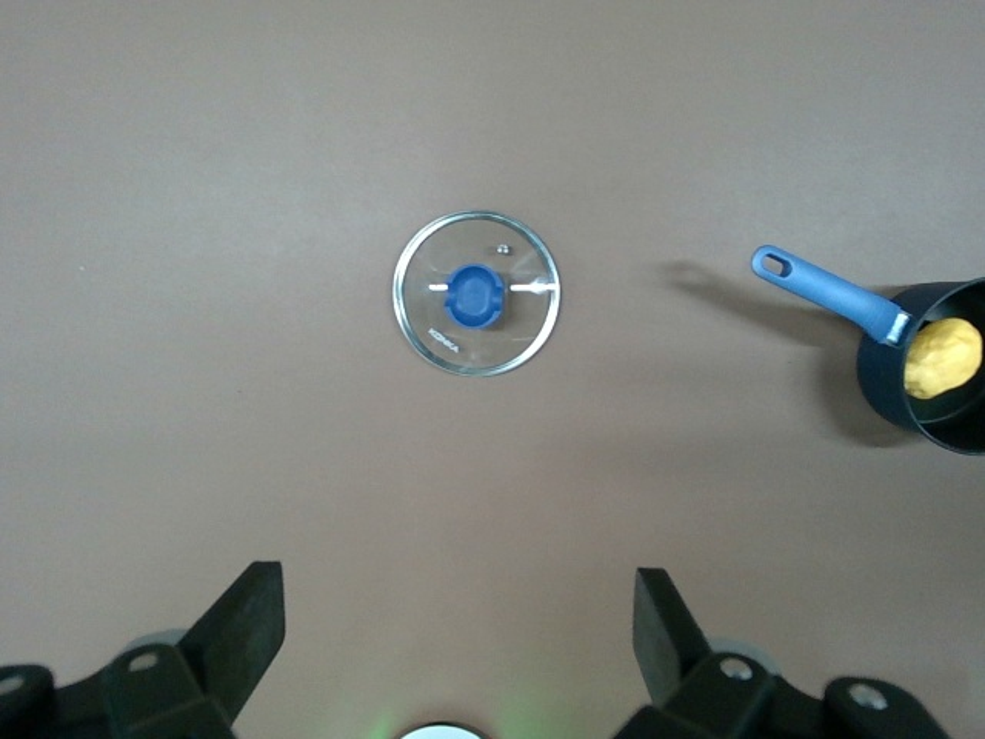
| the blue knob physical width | 0.05 metres |
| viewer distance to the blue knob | 0.57 metres |
